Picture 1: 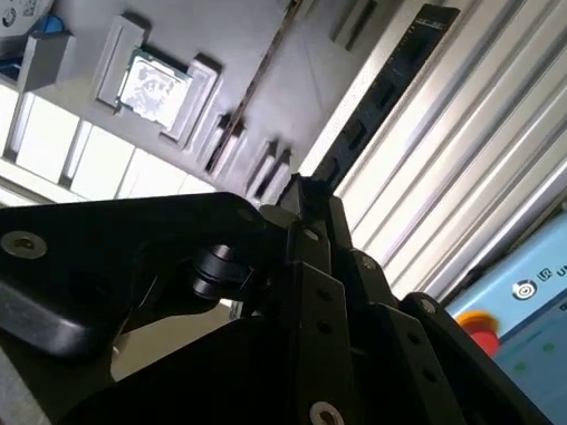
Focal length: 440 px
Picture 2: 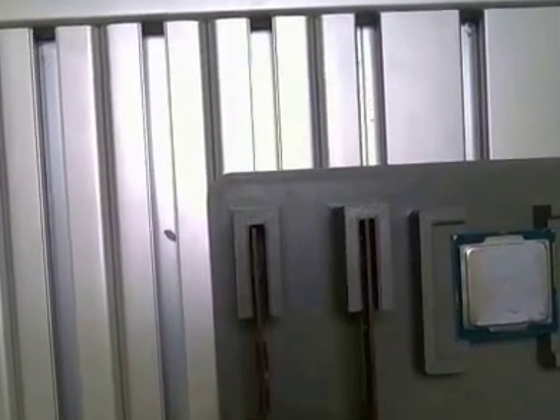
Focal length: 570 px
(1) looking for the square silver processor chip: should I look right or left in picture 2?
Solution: Right.
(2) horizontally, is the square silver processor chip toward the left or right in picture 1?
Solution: Left.
